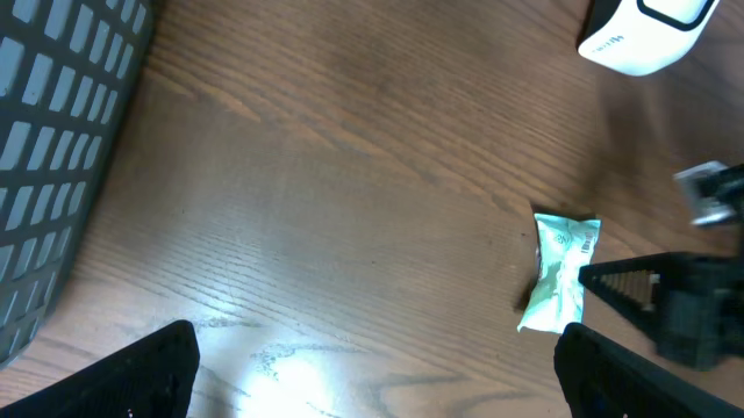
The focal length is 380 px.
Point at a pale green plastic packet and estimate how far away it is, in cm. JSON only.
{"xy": [570, 237], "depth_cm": 40.8}
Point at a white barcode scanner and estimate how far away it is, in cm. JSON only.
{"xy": [642, 33], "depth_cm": 35.1}
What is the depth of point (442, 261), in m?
0.39
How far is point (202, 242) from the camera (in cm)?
34.7
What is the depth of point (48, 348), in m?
0.33
